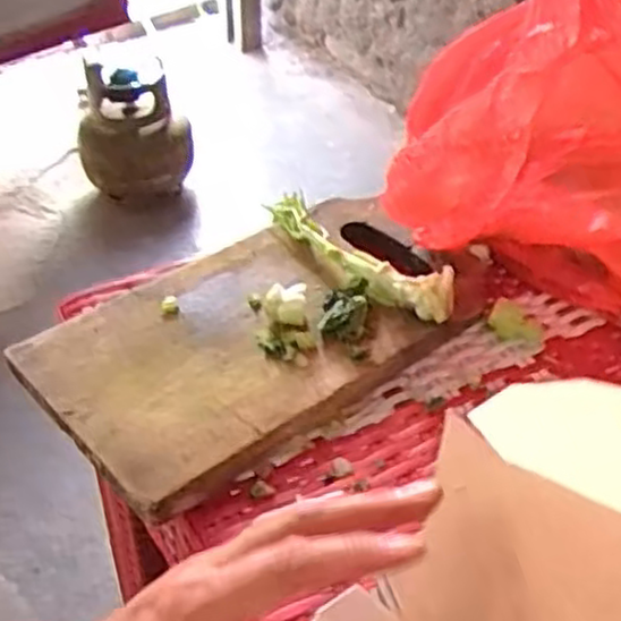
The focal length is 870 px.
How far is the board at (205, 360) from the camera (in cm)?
52.9
